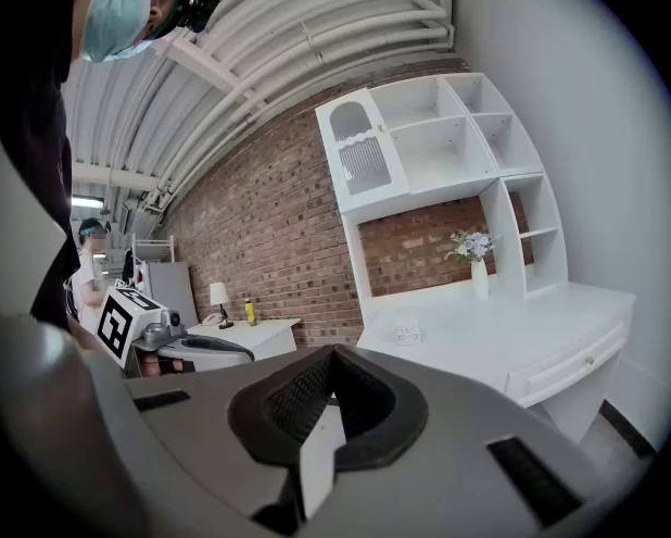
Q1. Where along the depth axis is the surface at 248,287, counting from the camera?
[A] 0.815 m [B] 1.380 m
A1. B

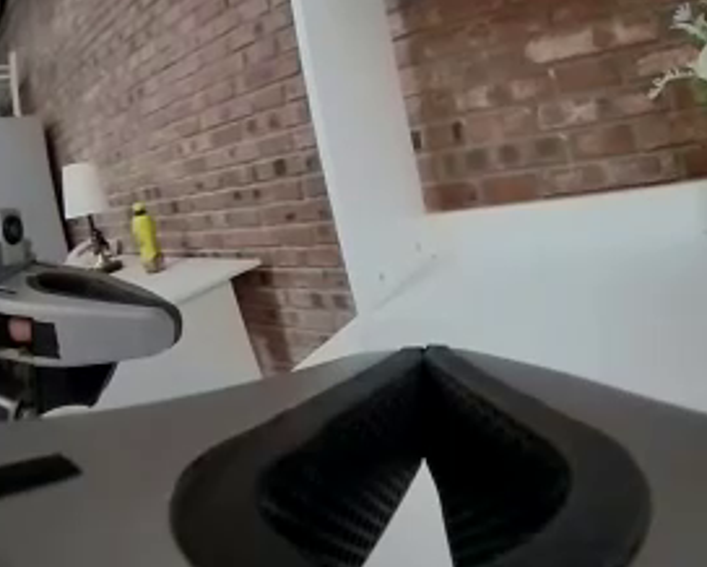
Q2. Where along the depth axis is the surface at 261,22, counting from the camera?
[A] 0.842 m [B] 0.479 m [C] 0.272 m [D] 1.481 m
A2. A

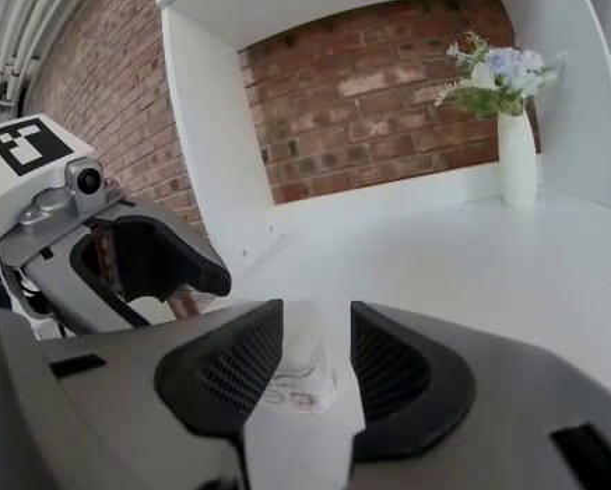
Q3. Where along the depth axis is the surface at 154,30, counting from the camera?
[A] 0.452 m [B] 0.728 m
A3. A

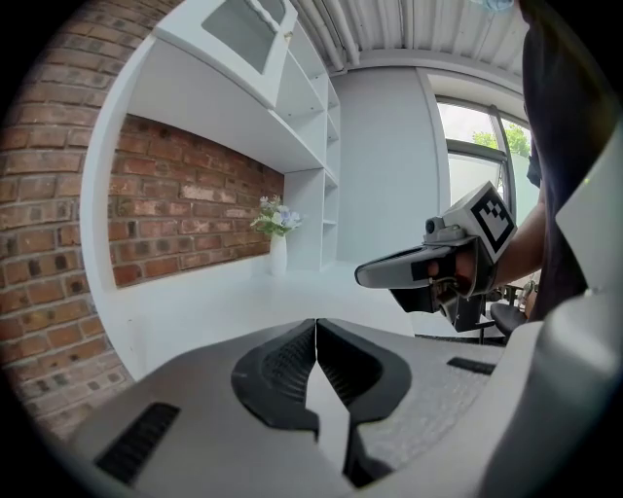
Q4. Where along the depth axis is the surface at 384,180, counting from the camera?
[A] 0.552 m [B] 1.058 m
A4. B

